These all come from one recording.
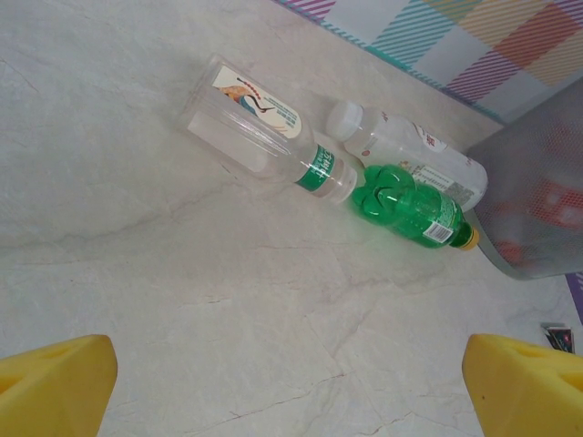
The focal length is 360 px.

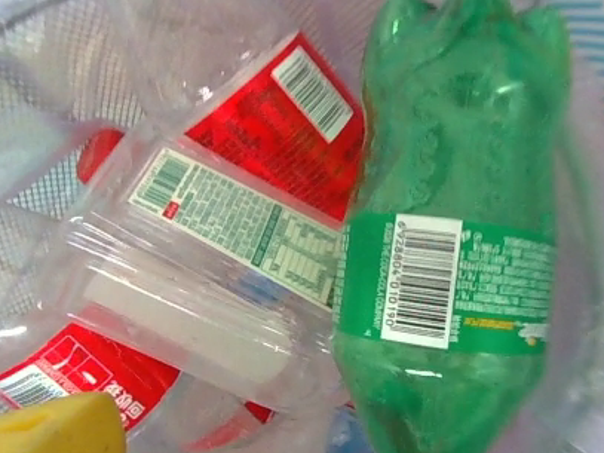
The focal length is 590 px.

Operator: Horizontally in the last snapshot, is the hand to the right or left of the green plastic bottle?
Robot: Left
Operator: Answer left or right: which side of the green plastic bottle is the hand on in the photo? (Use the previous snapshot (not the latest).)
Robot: Left
